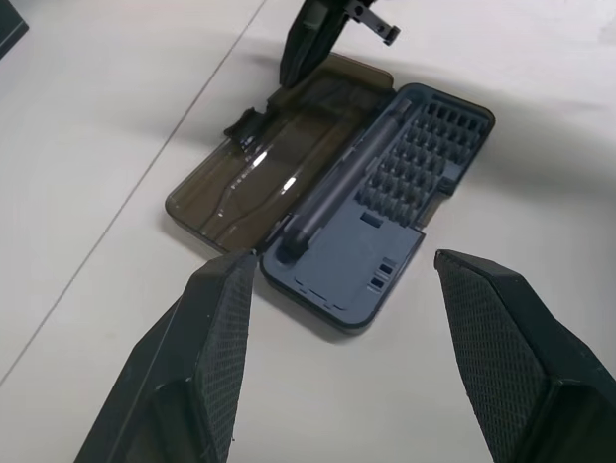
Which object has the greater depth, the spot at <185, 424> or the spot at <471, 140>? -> The spot at <471, 140> is further away.
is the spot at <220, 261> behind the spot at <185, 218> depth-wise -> No
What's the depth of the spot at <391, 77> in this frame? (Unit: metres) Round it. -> It's about 0.32 m away.
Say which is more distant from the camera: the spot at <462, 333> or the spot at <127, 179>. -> The spot at <127, 179> is farther.
